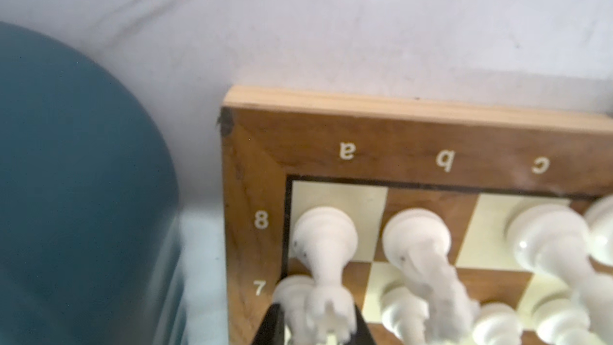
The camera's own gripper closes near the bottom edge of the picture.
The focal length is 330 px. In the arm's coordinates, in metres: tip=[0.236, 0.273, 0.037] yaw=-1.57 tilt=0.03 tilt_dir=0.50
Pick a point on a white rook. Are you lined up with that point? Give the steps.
White rook: pixel (325, 244)
Spot straight below the gripper: (307, 322)
Offset right in the image ≈ 0.005 m
Offset up in the image ≈ 0.027 m
Image right, in the arm's axes = (cos(yaw), sin(yaw)) = (cos(-1.57), sin(-1.57)) = (0.001, -1.000)
Image up, in the arm's axes = (-sin(yaw), cos(yaw)) = (1.000, 0.001)
Move = offset right × image right + offset up × image up = 0.005 × (0.001, -1.000) + 0.027 × (1.000, 0.001) = (0.027, -0.005) m
New position = tip + move = (0.236, 0.273) + (0.027, -0.005) = (0.263, 0.268) m
Length of the move = √(0.027² + (-0.005)²) = 0.027 m
Lined up (within 0.02 m)? 0.027 ≥ 0.02, so no
